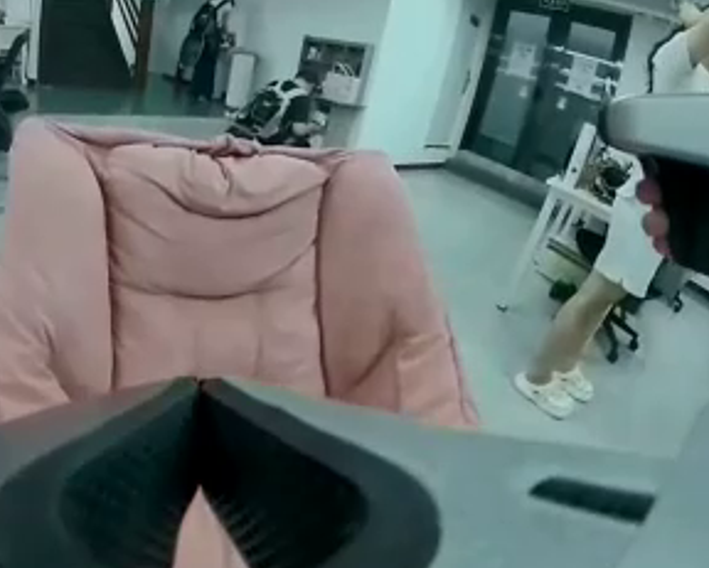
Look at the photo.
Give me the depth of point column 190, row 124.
3.150 metres
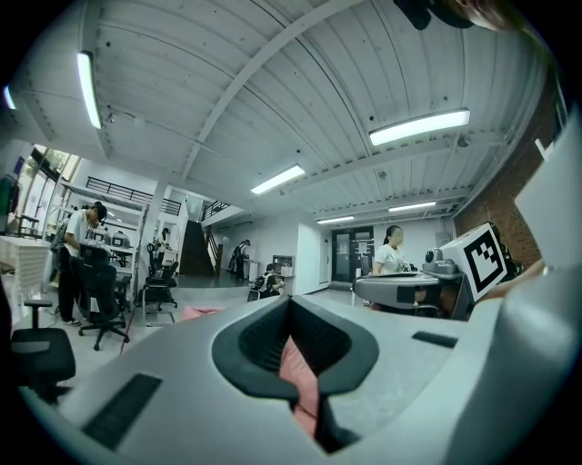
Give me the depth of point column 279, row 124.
1.543 metres
